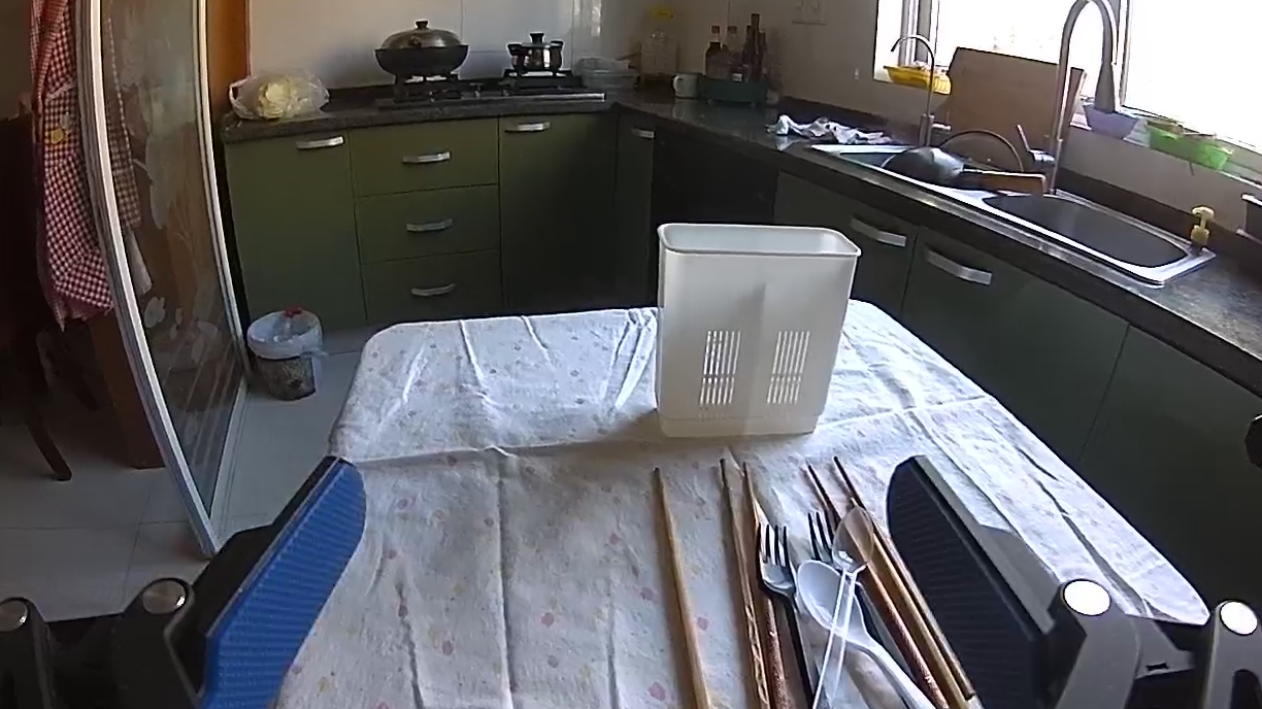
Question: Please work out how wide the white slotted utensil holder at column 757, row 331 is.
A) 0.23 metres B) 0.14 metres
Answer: B

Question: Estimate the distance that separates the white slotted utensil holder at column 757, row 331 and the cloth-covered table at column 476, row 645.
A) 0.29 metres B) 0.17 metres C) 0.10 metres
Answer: A

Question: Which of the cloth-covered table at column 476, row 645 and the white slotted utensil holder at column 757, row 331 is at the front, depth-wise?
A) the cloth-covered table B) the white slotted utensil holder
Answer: A

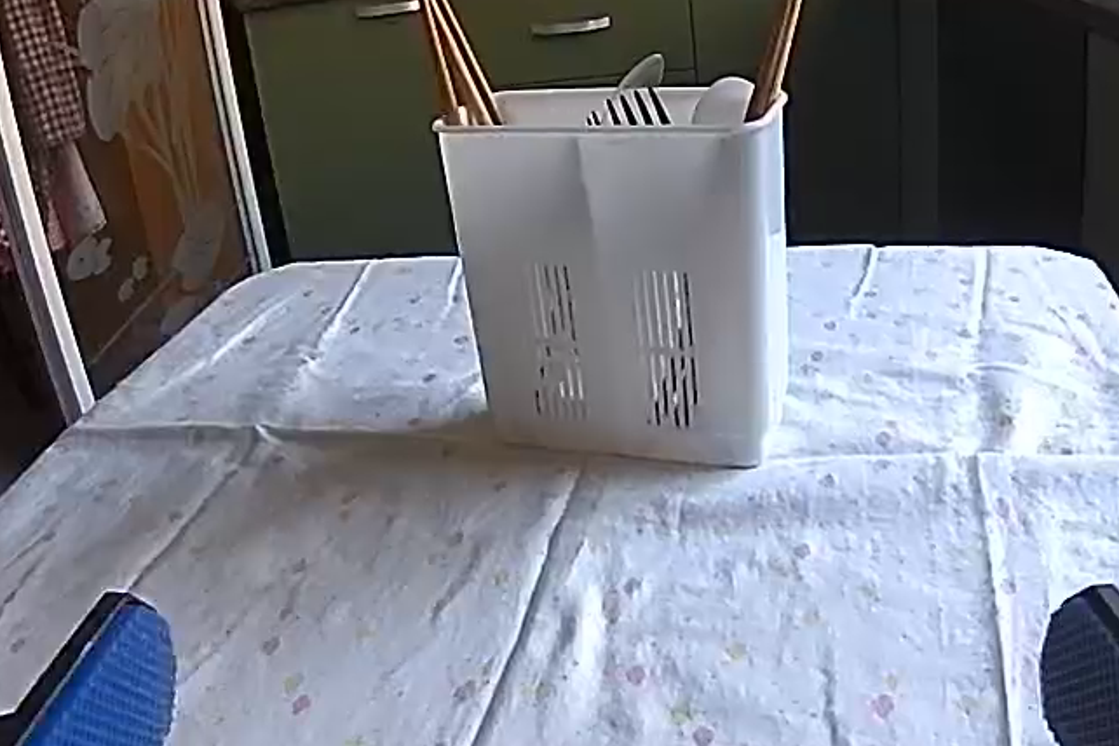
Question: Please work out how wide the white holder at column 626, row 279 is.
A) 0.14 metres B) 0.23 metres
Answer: A

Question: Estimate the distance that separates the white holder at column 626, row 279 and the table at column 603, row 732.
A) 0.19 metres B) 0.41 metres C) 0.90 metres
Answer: A

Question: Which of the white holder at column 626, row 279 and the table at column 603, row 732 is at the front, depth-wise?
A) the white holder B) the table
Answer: B

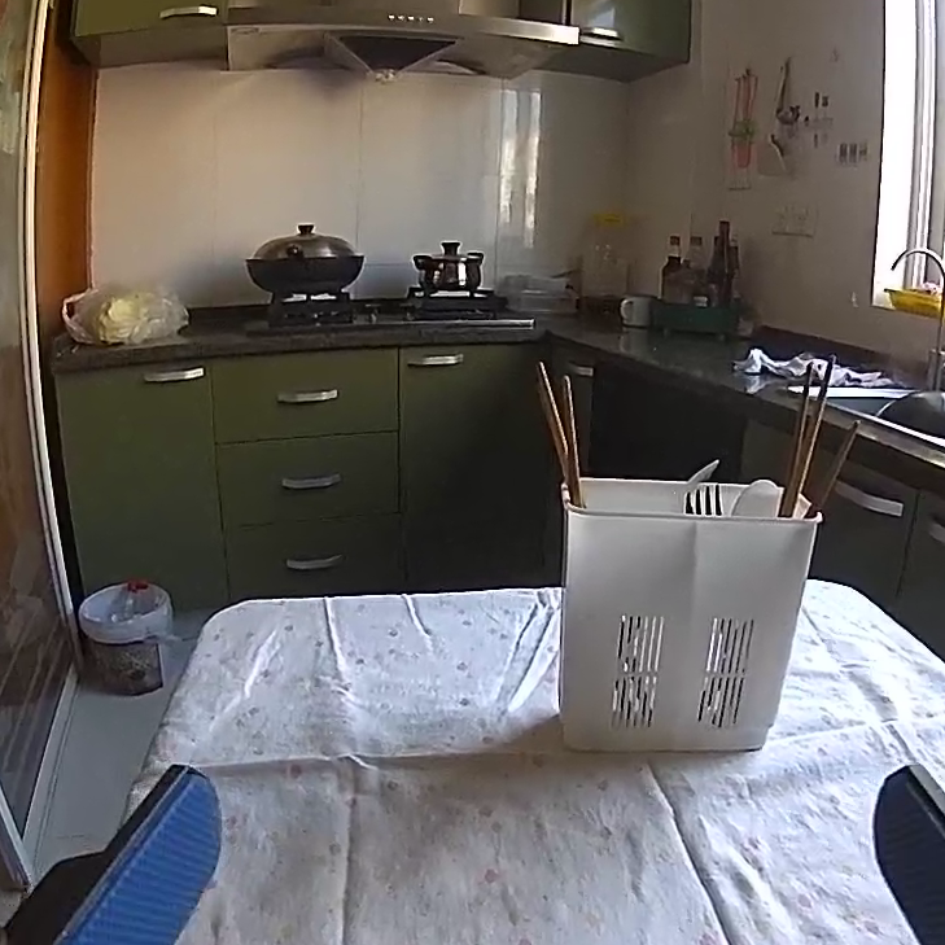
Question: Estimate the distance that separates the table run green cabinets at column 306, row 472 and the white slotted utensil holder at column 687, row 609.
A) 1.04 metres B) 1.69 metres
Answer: B

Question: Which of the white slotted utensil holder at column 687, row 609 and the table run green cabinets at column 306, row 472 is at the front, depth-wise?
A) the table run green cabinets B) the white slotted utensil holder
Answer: B

